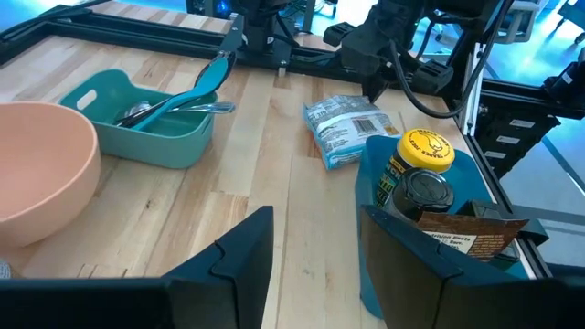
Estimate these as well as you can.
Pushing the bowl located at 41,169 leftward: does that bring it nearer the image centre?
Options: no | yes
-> no
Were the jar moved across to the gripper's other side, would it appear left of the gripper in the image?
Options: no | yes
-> yes
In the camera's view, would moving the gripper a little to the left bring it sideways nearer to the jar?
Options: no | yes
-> no
